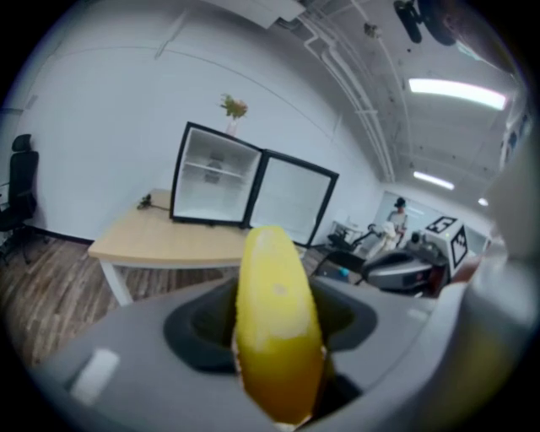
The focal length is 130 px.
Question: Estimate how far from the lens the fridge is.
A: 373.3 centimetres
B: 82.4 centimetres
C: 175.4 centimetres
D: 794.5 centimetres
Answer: B: 82.4 centimetres

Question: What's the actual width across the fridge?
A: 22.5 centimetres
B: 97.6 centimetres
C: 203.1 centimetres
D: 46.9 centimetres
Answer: D: 46.9 centimetres

